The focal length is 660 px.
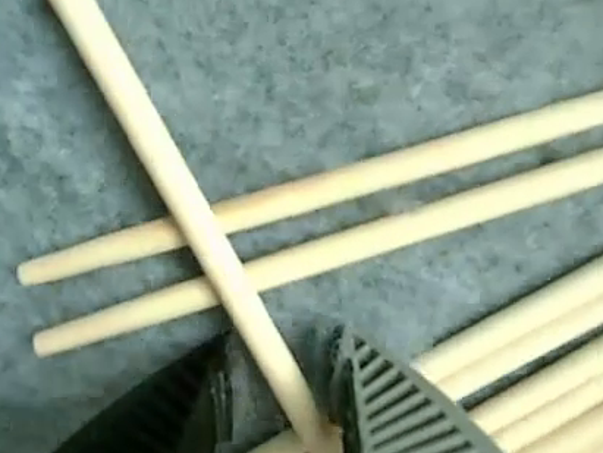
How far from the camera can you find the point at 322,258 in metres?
0.11

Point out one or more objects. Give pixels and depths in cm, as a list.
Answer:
- chopstick [151,153]: 10.3 cm

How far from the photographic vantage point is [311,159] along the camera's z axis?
10.8 centimetres

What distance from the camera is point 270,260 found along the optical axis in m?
0.11

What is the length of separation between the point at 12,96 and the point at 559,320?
0.328ft

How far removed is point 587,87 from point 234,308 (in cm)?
6.6

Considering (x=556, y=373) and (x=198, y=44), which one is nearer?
(x=198, y=44)

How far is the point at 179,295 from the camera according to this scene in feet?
0.38

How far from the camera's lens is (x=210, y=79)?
10.3cm

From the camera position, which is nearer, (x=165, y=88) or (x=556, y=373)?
(x=165, y=88)

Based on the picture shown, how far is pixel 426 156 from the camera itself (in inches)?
4.21

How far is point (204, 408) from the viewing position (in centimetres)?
11.0

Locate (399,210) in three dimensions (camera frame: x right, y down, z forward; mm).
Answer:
(16, -3, 112)

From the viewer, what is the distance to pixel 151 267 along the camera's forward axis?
0.11m

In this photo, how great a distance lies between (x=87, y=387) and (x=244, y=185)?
1.99 inches

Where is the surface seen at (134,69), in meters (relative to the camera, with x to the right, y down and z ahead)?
(-0.026, -0.024, 0.102)

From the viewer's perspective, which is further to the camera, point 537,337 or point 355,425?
point 537,337

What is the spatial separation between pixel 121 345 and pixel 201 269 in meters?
0.02
